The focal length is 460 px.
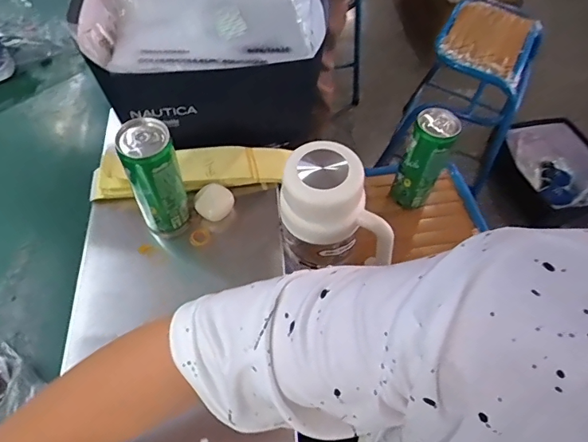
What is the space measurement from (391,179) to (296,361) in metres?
0.458

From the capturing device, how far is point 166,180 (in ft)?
1.606

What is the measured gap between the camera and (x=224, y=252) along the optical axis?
597 mm

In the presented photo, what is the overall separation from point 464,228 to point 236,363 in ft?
1.545

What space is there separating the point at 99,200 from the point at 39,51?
1.092 ft

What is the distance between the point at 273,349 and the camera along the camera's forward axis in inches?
10.91

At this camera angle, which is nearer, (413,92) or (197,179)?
(197,179)

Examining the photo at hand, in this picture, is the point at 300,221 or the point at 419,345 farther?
the point at 300,221

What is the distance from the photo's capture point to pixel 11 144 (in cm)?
69.3

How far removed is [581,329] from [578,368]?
0.052 feet

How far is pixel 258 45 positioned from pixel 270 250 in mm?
316

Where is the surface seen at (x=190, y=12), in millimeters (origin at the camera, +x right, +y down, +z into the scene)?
(-157, -317, 695)

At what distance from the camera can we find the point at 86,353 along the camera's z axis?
0.496 meters

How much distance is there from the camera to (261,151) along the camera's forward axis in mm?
616

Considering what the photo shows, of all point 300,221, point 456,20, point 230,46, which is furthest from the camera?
point 456,20

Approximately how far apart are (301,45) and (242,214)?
0.270 metres

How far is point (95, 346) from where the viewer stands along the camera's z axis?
1.645 ft

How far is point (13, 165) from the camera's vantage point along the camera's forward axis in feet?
2.284

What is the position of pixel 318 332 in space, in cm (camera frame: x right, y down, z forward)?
(1.4, 6.4, 26.5)

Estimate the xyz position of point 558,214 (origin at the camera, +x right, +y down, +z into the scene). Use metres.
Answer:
(0.747, -0.019, 1.290)

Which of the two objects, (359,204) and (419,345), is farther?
(359,204)

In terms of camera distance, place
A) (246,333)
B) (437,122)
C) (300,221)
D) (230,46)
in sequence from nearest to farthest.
(246,333), (300,221), (437,122), (230,46)

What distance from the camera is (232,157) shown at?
60.6 centimetres
